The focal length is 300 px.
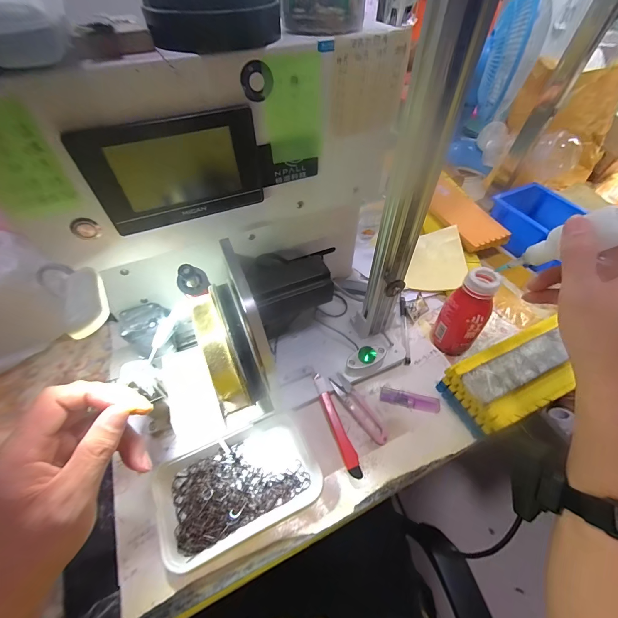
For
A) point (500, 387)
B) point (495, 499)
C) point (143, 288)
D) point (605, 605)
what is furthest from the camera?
point (495, 499)

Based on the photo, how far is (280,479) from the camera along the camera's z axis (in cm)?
35.3

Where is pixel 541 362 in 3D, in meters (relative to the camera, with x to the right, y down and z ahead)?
(0.288, 0.067, 0.372)

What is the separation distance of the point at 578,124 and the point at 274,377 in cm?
76.1

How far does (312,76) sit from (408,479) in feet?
1.402

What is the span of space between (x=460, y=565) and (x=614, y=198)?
799 millimetres

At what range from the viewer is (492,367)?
369mm

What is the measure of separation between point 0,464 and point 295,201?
32.1 centimetres

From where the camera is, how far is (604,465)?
24.5cm

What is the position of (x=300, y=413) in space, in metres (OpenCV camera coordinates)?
(-0.011, 0.137, 0.395)

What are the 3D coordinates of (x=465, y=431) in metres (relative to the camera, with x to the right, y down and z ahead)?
(0.203, 0.159, 0.390)

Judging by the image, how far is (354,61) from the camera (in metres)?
0.253

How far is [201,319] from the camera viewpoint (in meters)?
0.253

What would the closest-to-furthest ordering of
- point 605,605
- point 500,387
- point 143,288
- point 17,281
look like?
point 605,605, point 500,387, point 143,288, point 17,281

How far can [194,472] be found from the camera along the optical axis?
14.03 inches

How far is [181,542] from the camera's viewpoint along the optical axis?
311 mm

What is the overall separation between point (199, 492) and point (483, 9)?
1.570ft

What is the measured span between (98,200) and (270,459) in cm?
32.3

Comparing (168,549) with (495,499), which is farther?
(495,499)

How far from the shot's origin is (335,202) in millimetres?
363

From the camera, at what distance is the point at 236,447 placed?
1.225 ft

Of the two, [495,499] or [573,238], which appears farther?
[495,499]

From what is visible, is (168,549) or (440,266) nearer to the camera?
(168,549)
